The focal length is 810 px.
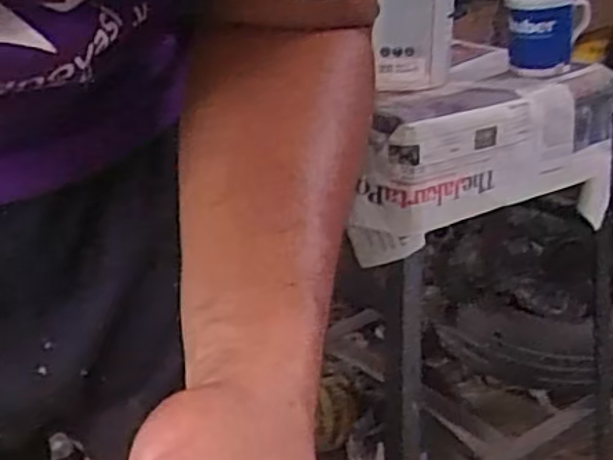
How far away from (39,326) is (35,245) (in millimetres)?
52

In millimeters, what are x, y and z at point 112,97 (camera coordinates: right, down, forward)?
(-116, -80, 488)

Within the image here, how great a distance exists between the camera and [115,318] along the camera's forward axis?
520 mm

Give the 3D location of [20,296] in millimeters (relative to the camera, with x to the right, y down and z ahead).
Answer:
(-174, 40, 498)

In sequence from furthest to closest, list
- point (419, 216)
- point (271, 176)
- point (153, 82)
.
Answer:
point (419, 216) → point (153, 82) → point (271, 176)

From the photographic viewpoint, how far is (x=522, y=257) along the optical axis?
1487 millimetres

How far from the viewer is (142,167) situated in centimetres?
50.2

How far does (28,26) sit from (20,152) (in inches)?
7.63

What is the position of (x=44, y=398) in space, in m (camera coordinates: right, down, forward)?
(-0.165, 0.107, 0.517)

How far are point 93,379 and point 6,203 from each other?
0.127 metres

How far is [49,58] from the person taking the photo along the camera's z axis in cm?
30.7

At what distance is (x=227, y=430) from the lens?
240 mm

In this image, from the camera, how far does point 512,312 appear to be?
4.774ft

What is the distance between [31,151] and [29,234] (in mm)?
51

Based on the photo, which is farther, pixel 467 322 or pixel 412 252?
pixel 467 322

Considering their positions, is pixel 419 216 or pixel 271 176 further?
pixel 419 216

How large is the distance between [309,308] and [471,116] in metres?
0.526

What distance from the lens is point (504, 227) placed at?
4.942 ft

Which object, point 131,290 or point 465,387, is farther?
point 465,387

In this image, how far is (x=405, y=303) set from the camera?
802 millimetres

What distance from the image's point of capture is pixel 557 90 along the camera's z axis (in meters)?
0.857

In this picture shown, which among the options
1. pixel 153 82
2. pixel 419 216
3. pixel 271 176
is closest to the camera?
pixel 271 176

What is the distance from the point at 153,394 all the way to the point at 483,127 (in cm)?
43.1
